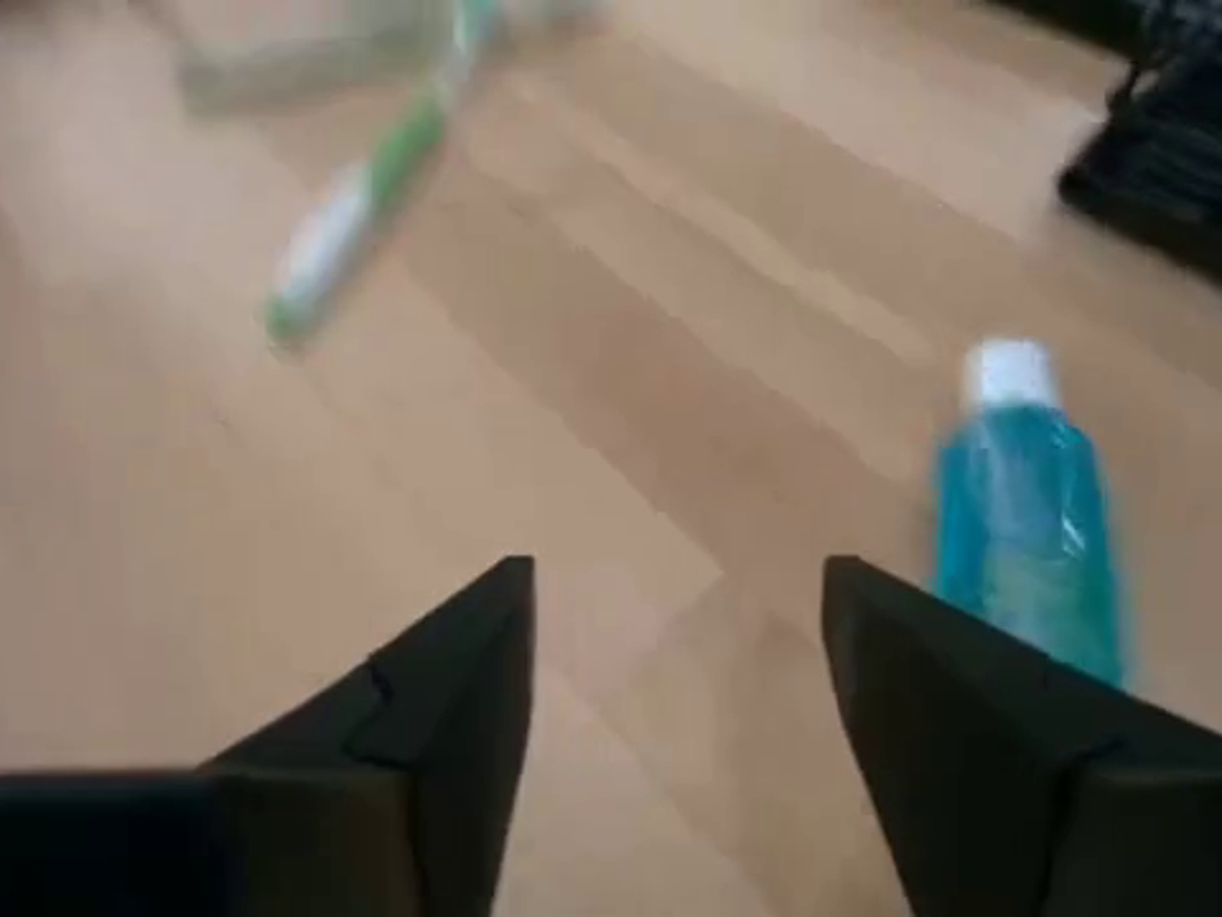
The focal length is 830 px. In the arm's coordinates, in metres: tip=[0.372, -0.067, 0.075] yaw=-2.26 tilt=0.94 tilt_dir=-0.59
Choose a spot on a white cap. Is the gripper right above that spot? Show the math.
White cap: pixel (1009, 365)
Where the gripper would land: (713, 752)
Offset right in the picture ~ 0.082 m
Offset up in the picture ~ 0.089 m
Picture right, in the arm's axes = (cos(yaw), sin(yaw)) = (cos(-2.26), sin(-2.26)) = (-0.636, -0.772)
Picture up, in the arm's axes = (-sin(yaw), cos(yaw)) = (0.772, -0.636)
Move = offset right * picture right + offset up * picture up = 0.082 * (-0.636, -0.772) + 0.089 * (0.772, -0.636) = (0.017, -0.120) m
Target = tip + move = (0.372, -0.067) + (0.017, -0.120) = (0.389, -0.187) m
Distance to move = sqrt(0.017**2 + (-0.120)**2) = 0.121 m
Lined up (within 0.02 m)? 0.121 >= 0.02, so no
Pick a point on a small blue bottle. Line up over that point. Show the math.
Small blue bottle: pixel (1027, 551)
Where the gripper would land: (713, 752)
Offset right in the picture ~ 0.073 m
Offset up in the picture ~ 0.038 m
Picture right, in the arm's axes = (cos(yaw), sin(yaw)) = (cos(-2.26), sin(-2.26)) = (-0.636, -0.772)
Picture up, in the arm's axes = (-sin(yaw), cos(yaw)) = (0.772, -0.636)
Move = offset right * picture right + offset up * picture up = 0.073 * (-0.636, -0.772) + 0.038 * (0.772, -0.636) = (-0.017, -0.081) m
Target = tip + move = (0.372, -0.067) + (-0.017, -0.081) = (0.355, -0.148) m
Distance to move = sqrt((-0.017)**2 + (-0.081)**2) = 0.083 m
Lined up to begin with (within 0.02 m)? 0.083 >= 0.02, so no
